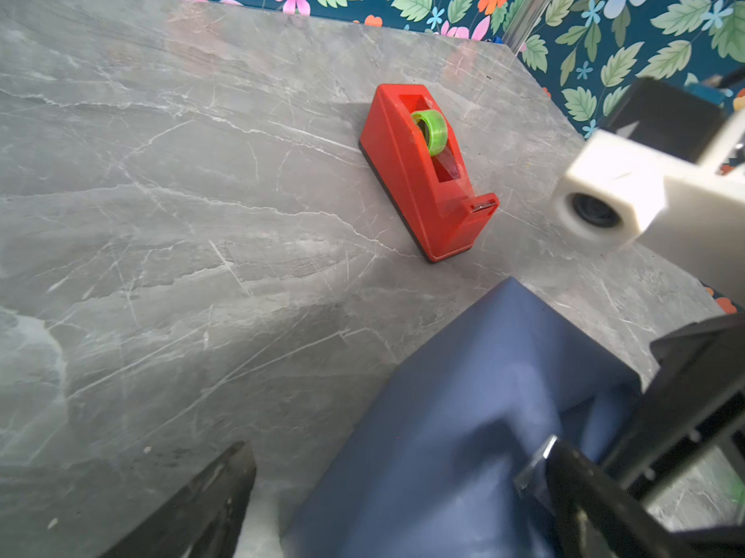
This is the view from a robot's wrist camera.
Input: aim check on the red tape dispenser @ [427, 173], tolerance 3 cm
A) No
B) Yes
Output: A
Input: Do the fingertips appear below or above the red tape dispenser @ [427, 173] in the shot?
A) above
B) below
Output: B
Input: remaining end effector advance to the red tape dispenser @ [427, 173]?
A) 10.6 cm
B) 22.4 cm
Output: B
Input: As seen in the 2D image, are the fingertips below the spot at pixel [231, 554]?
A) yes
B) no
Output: B
